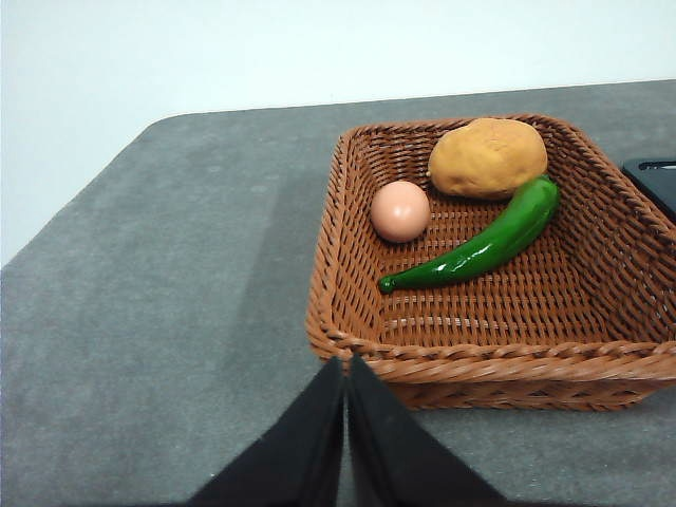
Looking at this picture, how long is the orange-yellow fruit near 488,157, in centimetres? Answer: 9.1cm
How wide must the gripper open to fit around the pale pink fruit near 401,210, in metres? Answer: 0.044m
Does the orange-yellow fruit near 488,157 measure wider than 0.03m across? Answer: yes
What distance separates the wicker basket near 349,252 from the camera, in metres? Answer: 0.286m
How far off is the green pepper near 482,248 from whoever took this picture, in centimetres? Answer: 31.0cm
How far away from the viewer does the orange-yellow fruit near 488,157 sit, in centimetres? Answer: 36.3cm
